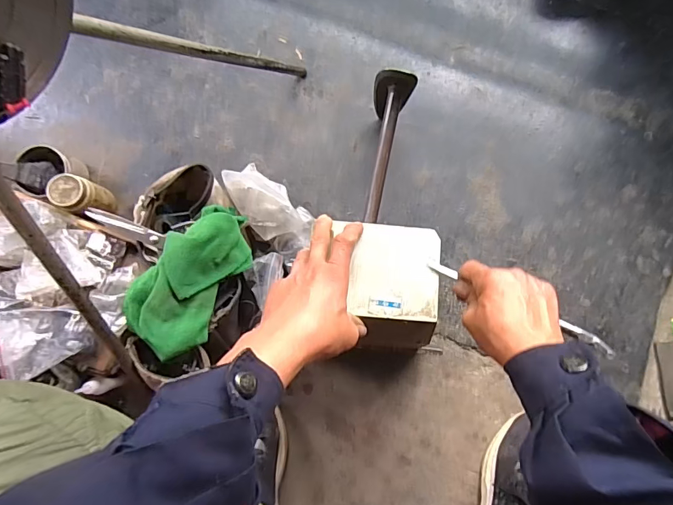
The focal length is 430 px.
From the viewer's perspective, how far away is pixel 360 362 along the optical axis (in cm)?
64.6

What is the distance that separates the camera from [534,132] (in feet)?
2.258

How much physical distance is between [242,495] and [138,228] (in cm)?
41.6

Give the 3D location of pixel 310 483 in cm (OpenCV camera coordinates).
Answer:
(-3.5, 32.8, 61.7)

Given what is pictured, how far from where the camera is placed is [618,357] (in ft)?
2.149

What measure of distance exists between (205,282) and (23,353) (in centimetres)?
21.4

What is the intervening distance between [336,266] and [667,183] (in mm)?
611

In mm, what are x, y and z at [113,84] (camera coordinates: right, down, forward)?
(-347, -264, 699)

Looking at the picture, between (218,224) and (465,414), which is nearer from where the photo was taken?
(218,224)

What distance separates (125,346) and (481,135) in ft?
1.971

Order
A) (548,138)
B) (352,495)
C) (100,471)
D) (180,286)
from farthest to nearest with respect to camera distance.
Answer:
(548,138), (352,495), (180,286), (100,471)

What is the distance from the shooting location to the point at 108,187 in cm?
67.5

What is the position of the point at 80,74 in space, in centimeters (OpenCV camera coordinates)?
(-39.8, -27.7, 69.9)

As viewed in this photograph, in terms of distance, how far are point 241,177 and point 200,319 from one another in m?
0.195

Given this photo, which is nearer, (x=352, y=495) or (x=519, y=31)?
(x=352, y=495)

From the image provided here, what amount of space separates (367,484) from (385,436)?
7.0 cm

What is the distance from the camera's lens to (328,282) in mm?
409

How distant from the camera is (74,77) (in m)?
0.698

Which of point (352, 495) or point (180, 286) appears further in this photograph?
point (352, 495)

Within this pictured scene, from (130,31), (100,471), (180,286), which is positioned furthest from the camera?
(180,286)

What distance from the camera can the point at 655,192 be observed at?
2.223ft

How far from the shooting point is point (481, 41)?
27.86 inches

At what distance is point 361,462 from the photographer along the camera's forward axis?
62.7 centimetres
